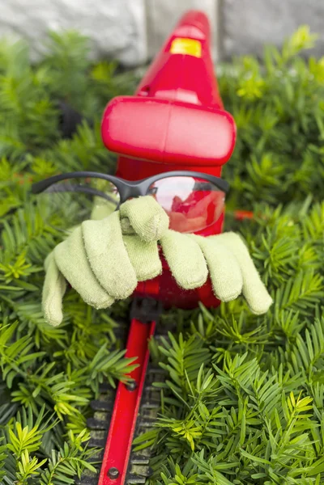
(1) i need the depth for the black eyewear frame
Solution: About 0.563 m.
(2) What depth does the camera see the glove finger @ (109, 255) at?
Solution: About 0.513 m.
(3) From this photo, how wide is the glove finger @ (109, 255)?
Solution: About 0.026 m.
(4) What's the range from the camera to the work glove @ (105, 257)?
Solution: About 0.514 m.
